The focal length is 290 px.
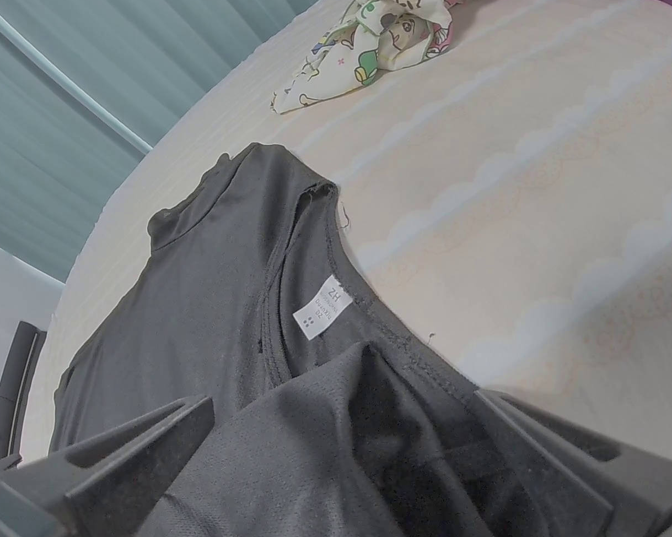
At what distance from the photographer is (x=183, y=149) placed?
607 mm

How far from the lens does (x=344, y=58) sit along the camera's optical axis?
9.75 inches

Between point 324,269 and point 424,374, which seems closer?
point 424,374

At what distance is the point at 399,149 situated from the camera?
0.600 ft

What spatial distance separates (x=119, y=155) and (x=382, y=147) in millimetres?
1797

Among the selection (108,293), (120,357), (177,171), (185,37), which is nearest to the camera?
(120,357)

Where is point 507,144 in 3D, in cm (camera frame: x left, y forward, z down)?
(-9.7, 13.7, -6.9)

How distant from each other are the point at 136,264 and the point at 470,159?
456mm

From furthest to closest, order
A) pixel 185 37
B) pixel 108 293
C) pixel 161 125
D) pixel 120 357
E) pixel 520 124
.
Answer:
pixel 161 125
pixel 185 37
pixel 108 293
pixel 120 357
pixel 520 124

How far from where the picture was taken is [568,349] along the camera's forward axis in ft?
0.279

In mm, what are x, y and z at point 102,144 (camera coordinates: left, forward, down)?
(1323, 1243, -689)

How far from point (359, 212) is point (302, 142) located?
13.0cm

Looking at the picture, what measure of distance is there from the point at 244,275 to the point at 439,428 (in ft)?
0.512

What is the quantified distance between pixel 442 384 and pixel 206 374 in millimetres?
151

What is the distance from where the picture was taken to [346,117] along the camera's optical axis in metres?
0.241

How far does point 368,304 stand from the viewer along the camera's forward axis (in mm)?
139

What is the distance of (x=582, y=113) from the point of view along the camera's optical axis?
4.59 inches

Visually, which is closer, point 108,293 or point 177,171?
point 108,293

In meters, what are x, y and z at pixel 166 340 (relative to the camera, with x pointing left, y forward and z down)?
(0.148, 0.225, 0.064)

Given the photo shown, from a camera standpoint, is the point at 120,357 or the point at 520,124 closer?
the point at 520,124

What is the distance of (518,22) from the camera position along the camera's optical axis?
7.14 inches

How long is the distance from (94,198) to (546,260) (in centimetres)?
217.3

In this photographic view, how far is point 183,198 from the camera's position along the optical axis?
39.6 centimetres
